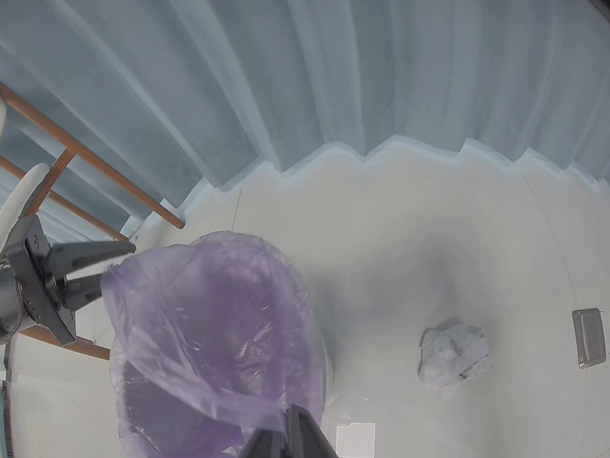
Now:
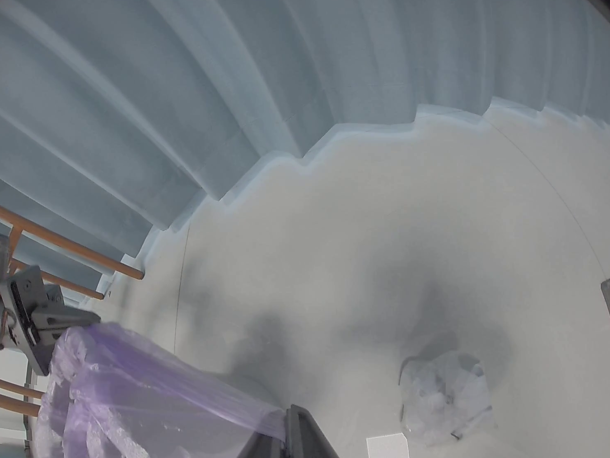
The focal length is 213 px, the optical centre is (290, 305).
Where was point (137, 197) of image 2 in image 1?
[203, 150]
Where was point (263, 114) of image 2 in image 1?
[341, 110]
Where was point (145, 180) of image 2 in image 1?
[214, 136]
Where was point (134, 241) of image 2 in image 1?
[180, 192]
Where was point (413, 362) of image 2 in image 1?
[432, 331]
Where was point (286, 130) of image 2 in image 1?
[359, 130]
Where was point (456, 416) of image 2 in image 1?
[464, 362]
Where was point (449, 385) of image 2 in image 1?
[459, 344]
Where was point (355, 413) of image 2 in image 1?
[386, 362]
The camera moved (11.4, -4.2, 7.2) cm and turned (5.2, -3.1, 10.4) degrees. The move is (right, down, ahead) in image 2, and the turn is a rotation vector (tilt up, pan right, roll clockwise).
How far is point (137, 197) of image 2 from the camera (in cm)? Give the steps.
In image 1: (203, 150)
Lens distortion: too large to triangulate
Depth ≈ 41.5 cm
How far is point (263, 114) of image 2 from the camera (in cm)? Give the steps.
In image 1: (341, 110)
Lens distortion: too large to triangulate
Depth ≈ 33.8 cm
